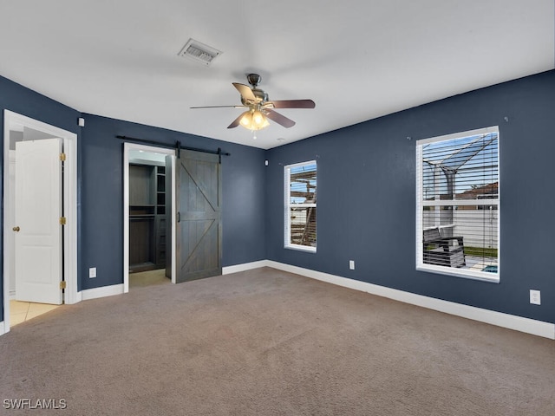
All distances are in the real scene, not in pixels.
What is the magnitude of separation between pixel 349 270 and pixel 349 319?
4.34 ft

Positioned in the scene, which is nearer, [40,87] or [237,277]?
[40,87]

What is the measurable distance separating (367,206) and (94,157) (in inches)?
161

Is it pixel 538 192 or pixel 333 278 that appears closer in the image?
pixel 538 192

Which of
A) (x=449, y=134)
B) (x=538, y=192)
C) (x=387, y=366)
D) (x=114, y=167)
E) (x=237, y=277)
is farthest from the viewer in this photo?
(x=237, y=277)

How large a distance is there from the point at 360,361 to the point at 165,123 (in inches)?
162

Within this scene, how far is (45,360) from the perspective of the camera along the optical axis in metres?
2.23

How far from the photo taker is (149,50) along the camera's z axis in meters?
2.25

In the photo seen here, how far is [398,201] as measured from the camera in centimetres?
372

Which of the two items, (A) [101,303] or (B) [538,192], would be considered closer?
(B) [538,192]

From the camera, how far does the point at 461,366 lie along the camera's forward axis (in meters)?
2.14

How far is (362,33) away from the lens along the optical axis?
203cm

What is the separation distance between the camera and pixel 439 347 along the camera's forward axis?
242 cm

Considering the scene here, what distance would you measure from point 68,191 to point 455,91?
500 centimetres

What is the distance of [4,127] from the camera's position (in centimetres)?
268

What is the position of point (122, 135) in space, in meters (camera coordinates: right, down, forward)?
(-2.36, -1.10, 4.05)

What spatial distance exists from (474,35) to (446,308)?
9.35 feet

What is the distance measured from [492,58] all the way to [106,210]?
4929 millimetres

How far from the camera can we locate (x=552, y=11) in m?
1.79

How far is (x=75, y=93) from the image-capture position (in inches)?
121

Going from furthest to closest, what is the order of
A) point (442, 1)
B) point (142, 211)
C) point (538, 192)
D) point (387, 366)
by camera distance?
point (142, 211)
point (538, 192)
point (387, 366)
point (442, 1)

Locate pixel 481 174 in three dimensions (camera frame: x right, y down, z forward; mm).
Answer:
(2343, -383, 3057)

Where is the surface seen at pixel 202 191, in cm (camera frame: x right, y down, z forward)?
(-138, -30, 490)
